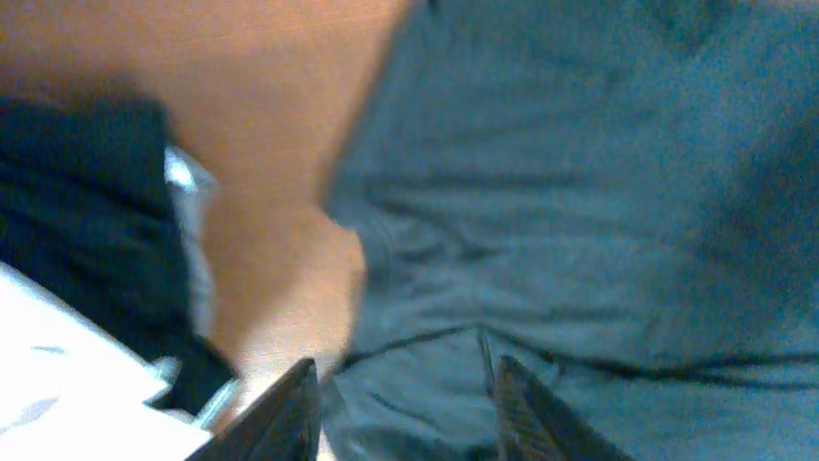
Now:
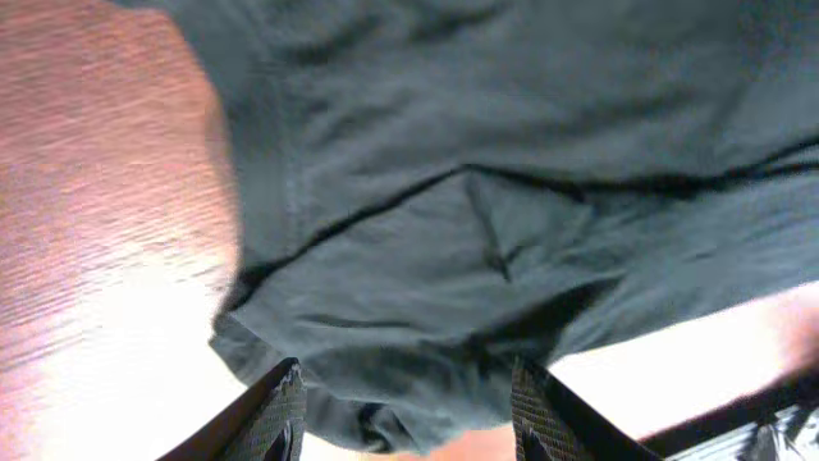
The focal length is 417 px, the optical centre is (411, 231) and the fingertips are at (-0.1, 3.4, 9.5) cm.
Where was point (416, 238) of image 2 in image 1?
[446, 362]
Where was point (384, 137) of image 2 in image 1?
[438, 300]
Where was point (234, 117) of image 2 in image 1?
[373, 278]
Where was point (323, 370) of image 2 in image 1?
[369, 438]
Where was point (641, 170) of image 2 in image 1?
[596, 354]
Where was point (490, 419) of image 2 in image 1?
out of view
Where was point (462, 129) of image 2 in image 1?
[479, 305]
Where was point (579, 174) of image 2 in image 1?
[551, 346]
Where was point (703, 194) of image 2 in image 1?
[643, 379]
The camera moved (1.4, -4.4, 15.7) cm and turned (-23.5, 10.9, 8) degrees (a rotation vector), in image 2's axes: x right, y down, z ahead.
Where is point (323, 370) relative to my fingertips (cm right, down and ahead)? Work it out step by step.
Match in image 1: (369, 438)
Lens distortion: small
Corrected for the turn = (369, 438) rotated by (23.5, -10.9, -8) degrees = (311, 264)
Disparity in y = 264 - 370 = -106 px
Pixels from centre = 264 - 231 = 33 px
Depth = (focal length * move down - pixels from centre * move ahead) / disparity = (417 * (-4.4) - 33 * 15.7) / (-106) = (-1834.8 - 518.1) / (-106) = -2352.9 / (-106) = 22.2 cm
Right of the camera = (x - centre x) * depth / focal length = (323 - 411) * 22.2 / 417 = -4.7 cm
Down from the camera = (y - centre y) * depth / focal length = (370 - 231) * 22.2 / 417 = 7.4 cm
Offset = (right, down, depth) - fingertips = (-4.7, 7.4, 22.2) - (-0.1, 3.4, 9.5) = (-4.6, 4.0, 12.7) cm
Between the fingers? no
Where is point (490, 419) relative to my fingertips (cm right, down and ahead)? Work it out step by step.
Match in image 1: out of view, so can't triangulate
Depth by eye ≈ 27.7 cm
Right of the camera = (x - centre x) * depth / focal length = (490 - 411) * 27.7 / 417 = 5.2 cm
Down from the camera = (y - centre y) * depth / focal length = (419 - 231) * 27.7 / 417 = 12.5 cm
Offset = (right, down, depth) - fingertips = (5.2, 12.5, 27.7) - (-0.1, 3.4, 9.5) = (5.3, 9.1, 18.2) cm
Between the fingers? no
